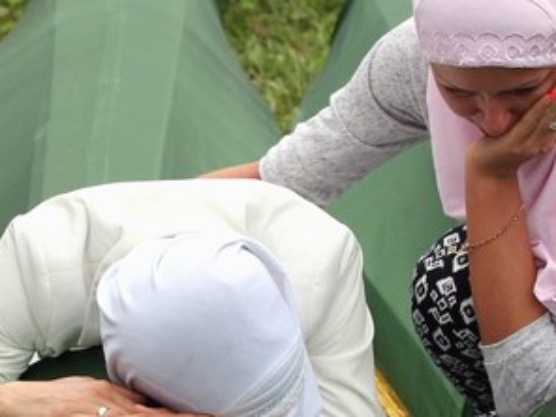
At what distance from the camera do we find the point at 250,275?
2109mm

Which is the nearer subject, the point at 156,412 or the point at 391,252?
the point at 156,412

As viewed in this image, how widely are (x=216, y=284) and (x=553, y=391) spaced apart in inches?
19.5

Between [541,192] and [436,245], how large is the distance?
35 cm

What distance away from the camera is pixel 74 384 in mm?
2240

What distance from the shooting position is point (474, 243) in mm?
2322

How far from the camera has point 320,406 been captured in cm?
229

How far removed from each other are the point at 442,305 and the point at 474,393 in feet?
0.55

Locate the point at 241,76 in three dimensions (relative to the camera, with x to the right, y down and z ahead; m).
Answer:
(-0.06, -0.22, 3.49)

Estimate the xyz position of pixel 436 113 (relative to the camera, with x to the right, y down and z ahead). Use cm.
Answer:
(19, -11, 241)

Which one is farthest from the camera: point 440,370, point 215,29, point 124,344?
point 215,29

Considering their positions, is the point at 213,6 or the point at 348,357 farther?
the point at 213,6

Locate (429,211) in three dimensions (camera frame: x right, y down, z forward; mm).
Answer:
(223, 4, 3055)

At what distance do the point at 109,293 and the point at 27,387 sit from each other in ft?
0.55

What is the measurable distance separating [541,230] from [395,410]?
72cm

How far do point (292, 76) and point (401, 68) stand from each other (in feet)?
4.11

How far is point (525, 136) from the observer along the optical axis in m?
2.21

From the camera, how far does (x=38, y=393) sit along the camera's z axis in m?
2.22

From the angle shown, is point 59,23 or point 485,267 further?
point 59,23

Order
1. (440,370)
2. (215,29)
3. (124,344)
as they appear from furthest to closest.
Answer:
(215,29) > (440,370) > (124,344)

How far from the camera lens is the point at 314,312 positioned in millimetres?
2345

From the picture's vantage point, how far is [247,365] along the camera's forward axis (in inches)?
83.9

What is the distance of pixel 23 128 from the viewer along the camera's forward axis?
3122mm
